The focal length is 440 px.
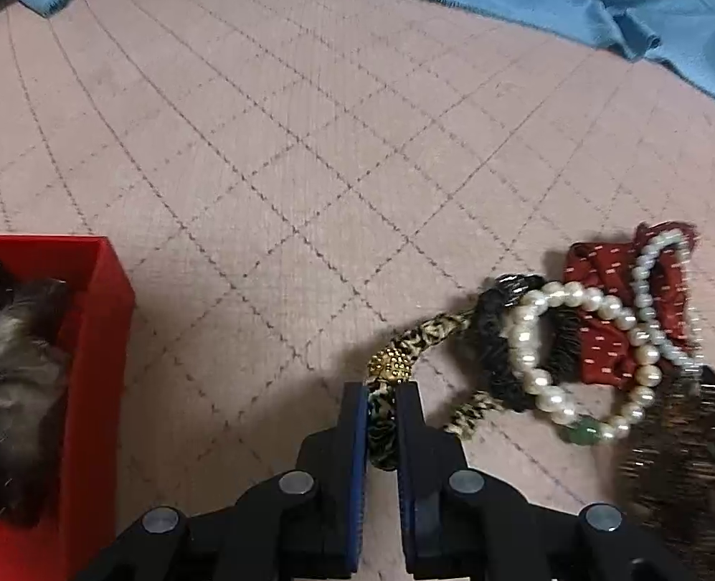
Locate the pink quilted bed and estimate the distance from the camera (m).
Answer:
[279, 145], 0.192 m

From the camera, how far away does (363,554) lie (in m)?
0.120

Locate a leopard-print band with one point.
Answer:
(415, 346)

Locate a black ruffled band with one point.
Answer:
[490, 332]

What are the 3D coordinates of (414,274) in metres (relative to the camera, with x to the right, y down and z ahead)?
(0.022, -0.006, 0.171)

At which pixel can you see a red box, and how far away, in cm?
(100, 303), 11.7 cm

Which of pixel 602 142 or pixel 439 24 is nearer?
pixel 602 142

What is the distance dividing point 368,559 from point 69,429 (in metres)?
0.095

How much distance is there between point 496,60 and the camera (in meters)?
0.259

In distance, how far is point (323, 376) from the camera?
147 mm

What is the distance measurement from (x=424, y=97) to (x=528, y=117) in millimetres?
66

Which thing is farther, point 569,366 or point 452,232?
point 452,232

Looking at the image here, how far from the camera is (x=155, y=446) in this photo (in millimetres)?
128

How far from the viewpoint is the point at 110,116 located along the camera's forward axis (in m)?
0.190

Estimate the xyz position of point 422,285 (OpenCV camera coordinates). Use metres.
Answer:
(0.025, -0.002, 0.170)

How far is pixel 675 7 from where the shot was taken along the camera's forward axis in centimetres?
32.4

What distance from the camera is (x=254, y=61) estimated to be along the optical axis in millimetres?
222

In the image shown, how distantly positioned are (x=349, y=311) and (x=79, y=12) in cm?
31.6

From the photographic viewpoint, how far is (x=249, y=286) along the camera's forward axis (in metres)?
0.159

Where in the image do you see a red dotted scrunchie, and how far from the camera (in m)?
[602, 353], 0.153 m

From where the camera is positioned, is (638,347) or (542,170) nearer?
(638,347)

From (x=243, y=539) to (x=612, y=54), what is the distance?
0.435m
